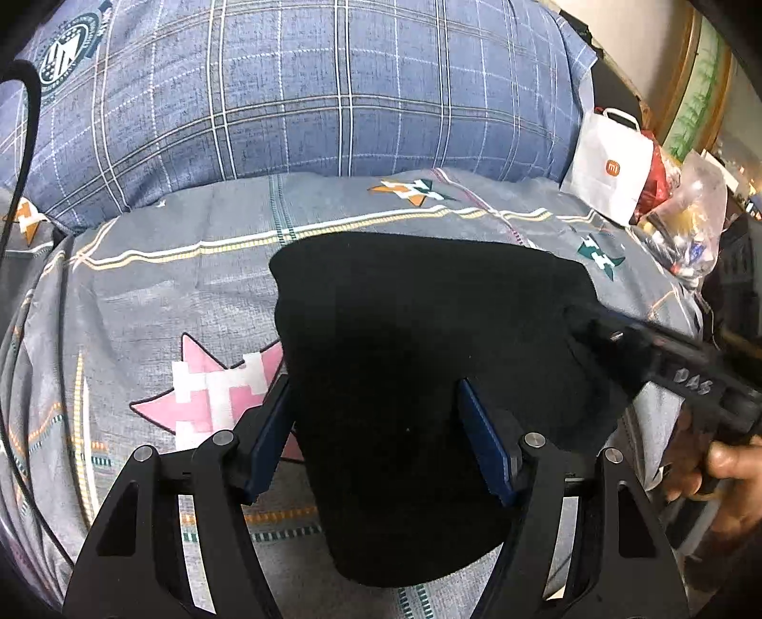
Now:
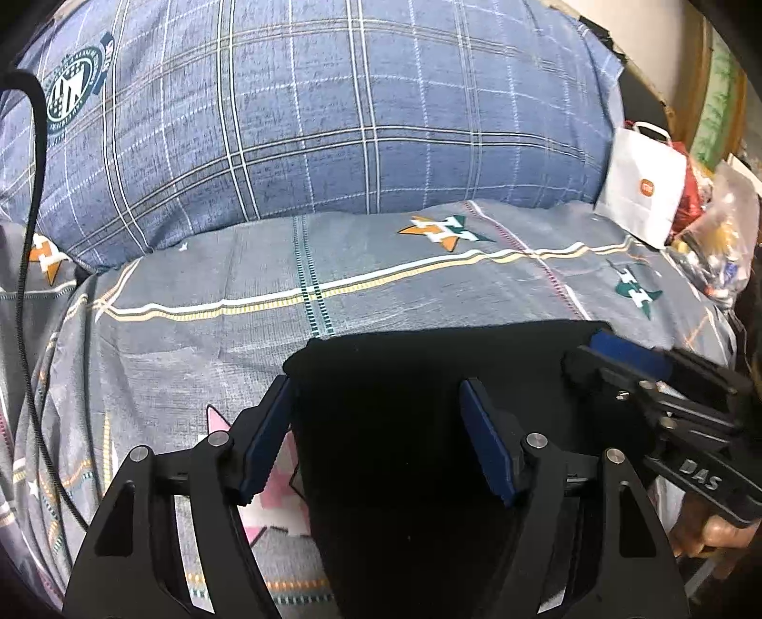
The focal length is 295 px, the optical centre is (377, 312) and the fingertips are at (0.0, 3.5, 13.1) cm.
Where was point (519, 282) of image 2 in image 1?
[483, 234]
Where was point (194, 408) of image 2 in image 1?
[168, 337]
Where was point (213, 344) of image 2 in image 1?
[190, 279]
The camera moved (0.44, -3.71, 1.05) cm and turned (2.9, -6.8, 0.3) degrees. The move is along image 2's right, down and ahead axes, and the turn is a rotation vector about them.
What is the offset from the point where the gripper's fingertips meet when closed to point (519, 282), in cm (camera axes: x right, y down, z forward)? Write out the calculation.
Same point in image 1: (483, 234)
Lens distortion: too large to triangulate
Depth: about 25.6 cm
Right of the camera: about 13.5 cm
Down from the camera: about -2.8 cm
From the fingertips = (right, down, depth) - fingertips = (13.5, -2.8, 25.6) - (0.0, 3.5, 13.1) = (13.5, -6.3, 12.5) cm
Between the fingers? no
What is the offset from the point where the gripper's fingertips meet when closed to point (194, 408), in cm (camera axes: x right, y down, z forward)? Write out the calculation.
Same point in image 1: (168, 337)
Lens distortion: too large to triangulate
Depth: about 15.4 cm
Right of the camera: about -11.7 cm
Down from the camera: about 6.1 cm
From the fingertips = (right, down, depth) - fingertips = (-11.7, 6.1, 15.4) - (0.0, 3.5, 13.1) = (-11.7, 2.6, 2.3) cm
Between the fingers? no
